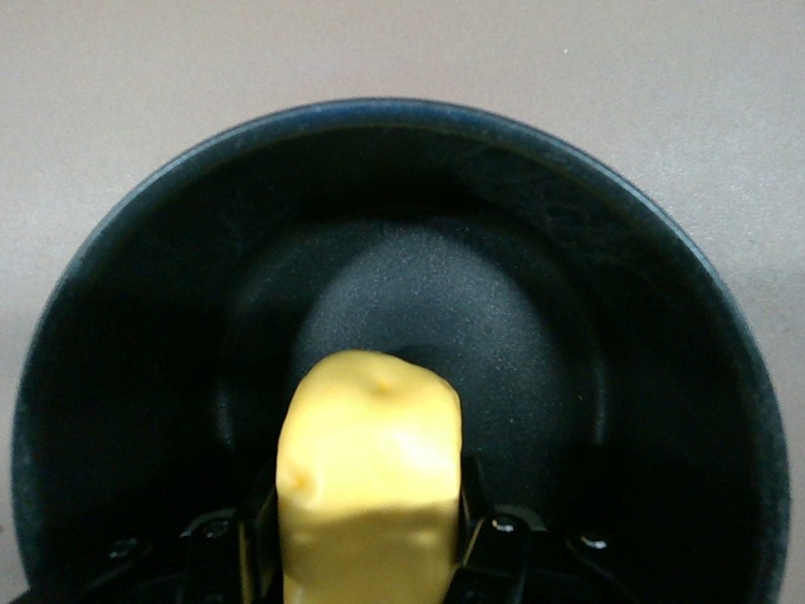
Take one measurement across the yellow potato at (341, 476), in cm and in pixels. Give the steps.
Physical size ≈ 4.9 cm
Opposite edges: (276, 476), (460, 476)
Apparent size = 460 − 276 = 184 px
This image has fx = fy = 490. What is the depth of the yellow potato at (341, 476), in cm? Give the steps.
Depth = focal length × physical size ÷ apparent size = 490 × 4.9 ÷ 184 = 13.0 cm
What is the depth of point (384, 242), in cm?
18.2
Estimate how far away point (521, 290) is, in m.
0.178
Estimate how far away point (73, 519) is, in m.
0.119
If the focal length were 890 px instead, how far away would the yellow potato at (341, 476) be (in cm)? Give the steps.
Depth = focal length × physical size ÷ apparent size = 890 × 4.9 ÷ 184 = 23.7 cm
